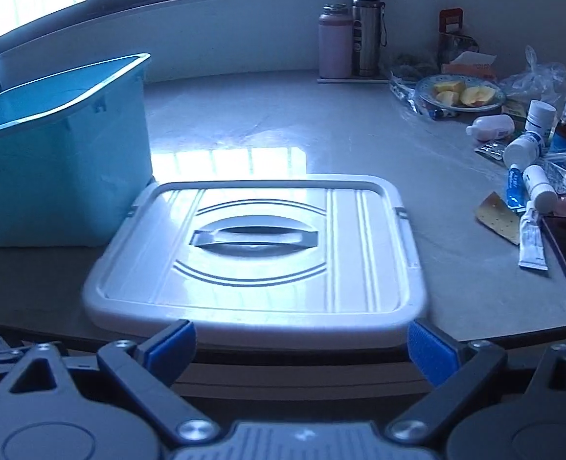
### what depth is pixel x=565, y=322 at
It's 10.4 in away.

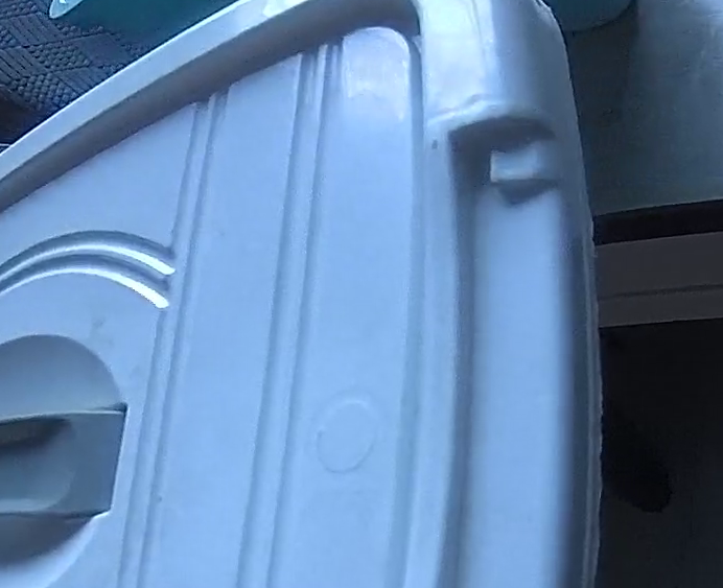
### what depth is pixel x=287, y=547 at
It's 4.0 in away.

